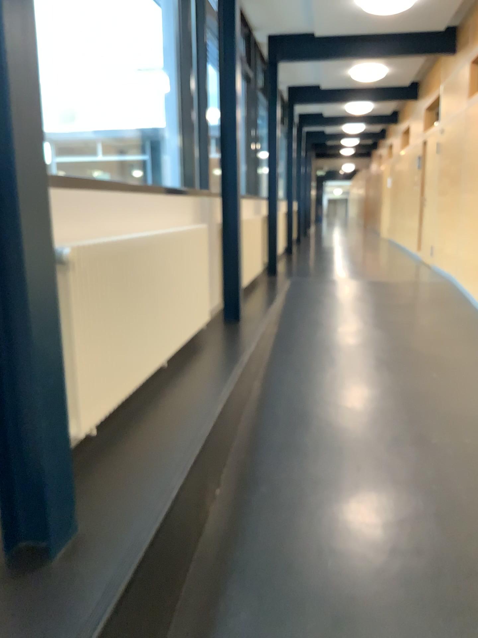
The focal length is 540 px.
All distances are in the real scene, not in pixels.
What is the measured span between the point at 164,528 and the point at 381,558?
0.92m

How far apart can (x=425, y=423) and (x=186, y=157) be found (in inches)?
107

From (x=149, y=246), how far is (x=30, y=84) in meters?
1.50

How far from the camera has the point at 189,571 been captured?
2090 millimetres

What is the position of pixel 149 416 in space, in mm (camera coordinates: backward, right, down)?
(-2568, -422, 496)

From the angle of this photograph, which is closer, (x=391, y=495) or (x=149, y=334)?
(x=391, y=495)

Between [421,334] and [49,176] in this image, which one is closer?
[49,176]

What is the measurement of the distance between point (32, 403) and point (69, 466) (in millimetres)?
644

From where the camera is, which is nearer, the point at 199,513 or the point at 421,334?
the point at 199,513

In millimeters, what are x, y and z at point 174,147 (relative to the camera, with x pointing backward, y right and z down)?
(-4254, -502, -1299)

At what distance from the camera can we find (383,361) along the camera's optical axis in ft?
13.9

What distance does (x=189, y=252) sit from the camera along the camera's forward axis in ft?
12.3

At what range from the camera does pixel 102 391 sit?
7.47ft

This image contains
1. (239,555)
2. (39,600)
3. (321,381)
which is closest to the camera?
(39,600)

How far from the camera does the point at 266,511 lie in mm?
2475

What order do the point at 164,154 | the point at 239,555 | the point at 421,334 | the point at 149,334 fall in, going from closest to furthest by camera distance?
the point at 239,555
the point at 149,334
the point at 164,154
the point at 421,334

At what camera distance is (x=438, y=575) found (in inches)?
81.7

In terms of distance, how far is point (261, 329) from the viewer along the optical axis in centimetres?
446

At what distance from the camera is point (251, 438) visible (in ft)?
10.3

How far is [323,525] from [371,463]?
0.59 metres

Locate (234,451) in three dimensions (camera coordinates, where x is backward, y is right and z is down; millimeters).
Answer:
(-3006, -22, 774)

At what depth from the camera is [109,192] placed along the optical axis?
2652 mm

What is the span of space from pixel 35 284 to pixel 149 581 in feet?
3.34
